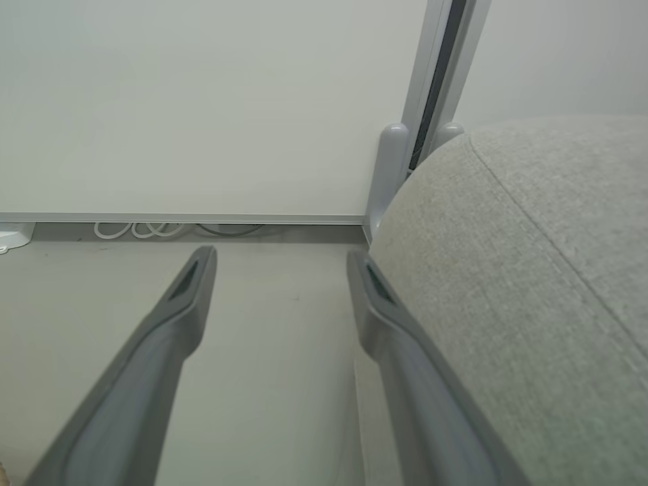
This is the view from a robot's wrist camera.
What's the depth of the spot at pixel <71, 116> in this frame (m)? 0.417
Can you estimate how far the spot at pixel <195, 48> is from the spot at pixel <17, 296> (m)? 0.475
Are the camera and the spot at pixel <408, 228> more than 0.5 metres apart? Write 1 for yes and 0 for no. 0
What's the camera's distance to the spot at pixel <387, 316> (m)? 0.081
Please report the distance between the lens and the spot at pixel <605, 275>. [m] 0.119
